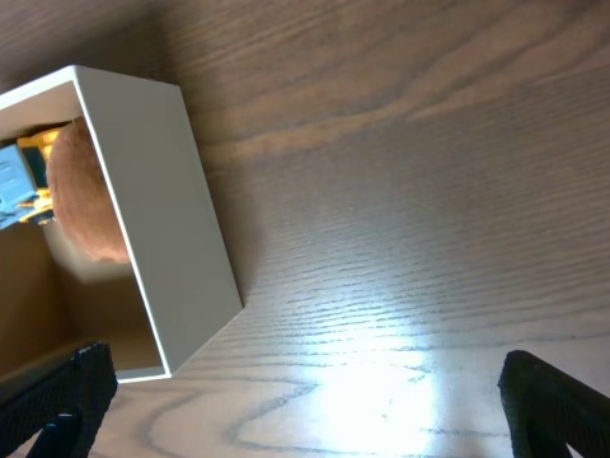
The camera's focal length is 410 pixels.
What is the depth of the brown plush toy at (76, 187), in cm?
27.0
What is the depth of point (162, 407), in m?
0.387
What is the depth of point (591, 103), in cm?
24.4
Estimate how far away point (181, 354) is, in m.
0.265
